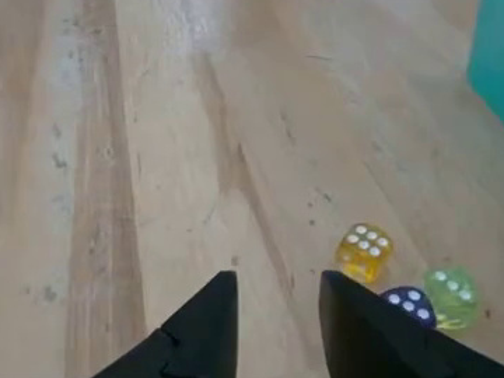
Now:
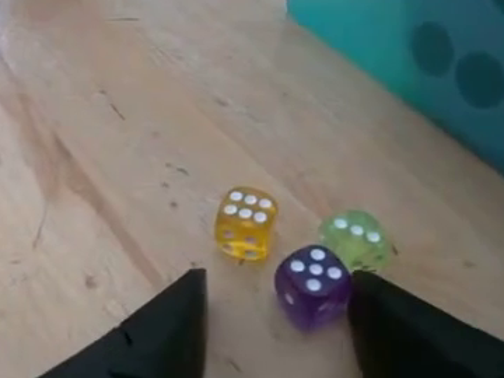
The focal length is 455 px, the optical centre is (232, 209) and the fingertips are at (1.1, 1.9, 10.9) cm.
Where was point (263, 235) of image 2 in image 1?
[373, 266]
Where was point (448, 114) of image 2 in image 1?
out of view
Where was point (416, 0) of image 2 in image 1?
out of view
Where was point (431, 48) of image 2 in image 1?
out of view
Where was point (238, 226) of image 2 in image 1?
[355, 253]
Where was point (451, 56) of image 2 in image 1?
out of view
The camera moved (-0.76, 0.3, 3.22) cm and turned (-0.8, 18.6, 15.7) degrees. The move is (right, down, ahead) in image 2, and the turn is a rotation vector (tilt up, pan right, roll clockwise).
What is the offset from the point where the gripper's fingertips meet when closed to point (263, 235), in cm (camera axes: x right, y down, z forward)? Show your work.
Same point in image 1: (373, 266)
Lens distortion: small
Without the rotation = (373, 266) rotated by (0.8, -18.6, -15.7) degrees = (231, 238)
Parallax in x = 231 - 263 = -32 px
Pixels from centre = 231 - 232 = -1 px
Depth = (focal length · move right - pixels from centre · move ahead) / parallax = (455 · (-0.76) - (-1) · 3.22) / (-32) = (-345.8 - (-3.22)) / (-32) = -342.58 / (-32) = 10.7 cm
Right of the camera = (x - centre x) · depth / focal length = (263 - 232) · 10.7 / 455 = 0.7 cm
Down from the camera = (y - centre y) · depth / focal length = (235 - 209) · 10.7 / 455 = 0.6 cm
Offset = (right, down, depth) - fingertips = (0.7, 0.6, 10.7) - (1.1, 1.9, 10.9) = (-0.4, -1.3, -0.2) cm
Between the fingers? maybe
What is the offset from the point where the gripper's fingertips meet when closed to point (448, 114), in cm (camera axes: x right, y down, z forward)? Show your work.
Same point in image 1: out of view, so can't triangulate
Estimated depth ≈ 14.4 cm
Right of the camera = (x - centre x) · depth / focal length = (448 - 232) · 14.4 / 455 = 6.8 cm
Down from the camera = (y - centre y) · depth / focal length = (114 - 209) · 14.4 / 455 = -3.0 cm
Offset = (right, down, depth) - fingertips = (6.8, -3.0, 14.4) - (1.1, 1.9, 10.9) = (5.7, -4.9, 3.5) cm
Between the fingers? no
